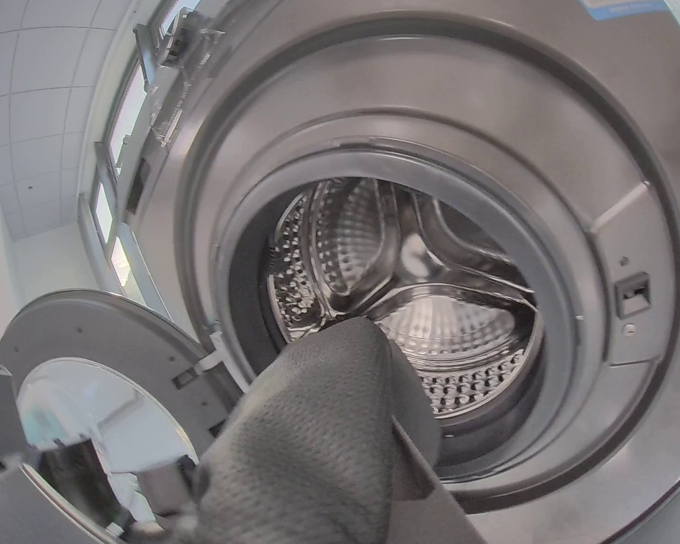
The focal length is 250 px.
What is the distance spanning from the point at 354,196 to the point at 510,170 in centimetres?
38.9

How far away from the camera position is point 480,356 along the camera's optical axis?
16.05 inches

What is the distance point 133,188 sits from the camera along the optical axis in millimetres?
262

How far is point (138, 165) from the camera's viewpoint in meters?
0.234

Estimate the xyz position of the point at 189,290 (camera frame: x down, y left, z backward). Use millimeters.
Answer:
(22, 188, -281)

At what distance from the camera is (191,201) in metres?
0.220

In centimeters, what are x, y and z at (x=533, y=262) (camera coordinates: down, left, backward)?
(-0.5, -9.6, -10.1)

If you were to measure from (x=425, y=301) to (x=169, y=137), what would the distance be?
467mm

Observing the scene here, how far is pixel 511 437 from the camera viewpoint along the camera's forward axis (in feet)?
0.455

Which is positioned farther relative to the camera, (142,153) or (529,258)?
(142,153)

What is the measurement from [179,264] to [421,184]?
0.926 feet

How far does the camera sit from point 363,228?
47.5cm

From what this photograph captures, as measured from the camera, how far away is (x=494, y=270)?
36.6 cm

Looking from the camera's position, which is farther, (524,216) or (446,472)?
(446,472)

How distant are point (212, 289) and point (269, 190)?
14.8cm

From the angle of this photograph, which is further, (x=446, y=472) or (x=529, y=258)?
(x=446, y=472)

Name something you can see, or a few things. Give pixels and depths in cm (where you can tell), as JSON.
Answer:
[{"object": "garment", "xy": [305, 471]}, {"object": "drum", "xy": [408, 293], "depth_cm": 46.0}]

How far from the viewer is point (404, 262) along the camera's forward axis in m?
0.440
